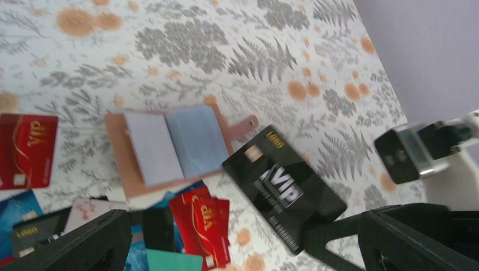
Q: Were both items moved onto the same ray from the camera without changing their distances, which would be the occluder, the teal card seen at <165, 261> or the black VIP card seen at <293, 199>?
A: The black VIP card
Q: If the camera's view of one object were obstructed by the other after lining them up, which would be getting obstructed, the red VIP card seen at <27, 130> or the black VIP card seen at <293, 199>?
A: The red VIP card
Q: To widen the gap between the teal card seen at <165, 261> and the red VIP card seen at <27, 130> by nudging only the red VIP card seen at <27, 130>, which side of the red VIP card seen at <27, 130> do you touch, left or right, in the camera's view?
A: Right
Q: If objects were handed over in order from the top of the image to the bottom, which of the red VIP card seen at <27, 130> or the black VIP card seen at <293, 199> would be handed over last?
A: The black VIP card
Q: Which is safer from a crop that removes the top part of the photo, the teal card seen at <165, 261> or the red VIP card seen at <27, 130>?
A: The teal card
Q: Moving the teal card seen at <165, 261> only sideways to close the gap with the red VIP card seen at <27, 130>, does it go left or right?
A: Left
